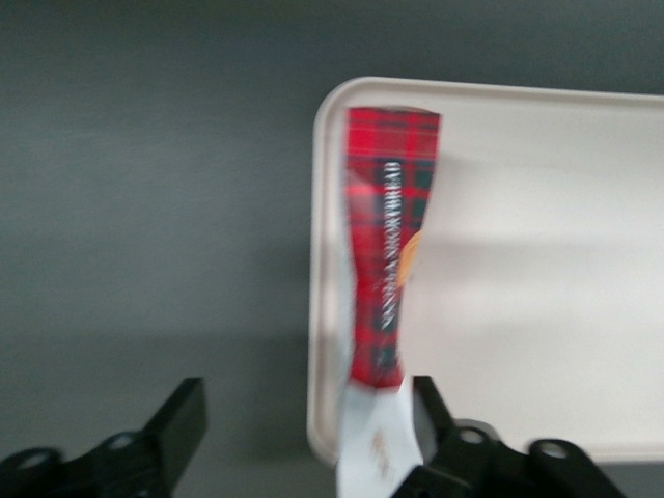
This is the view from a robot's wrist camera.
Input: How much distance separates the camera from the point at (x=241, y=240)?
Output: About 265 mm
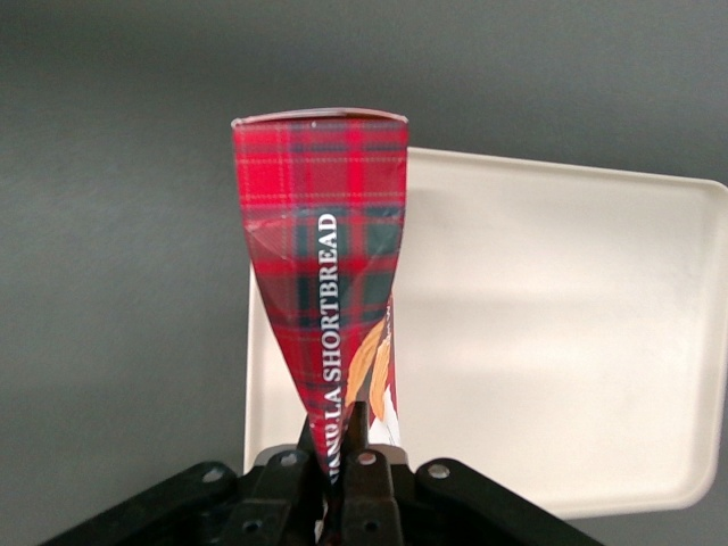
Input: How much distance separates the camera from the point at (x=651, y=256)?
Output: About 349 mm
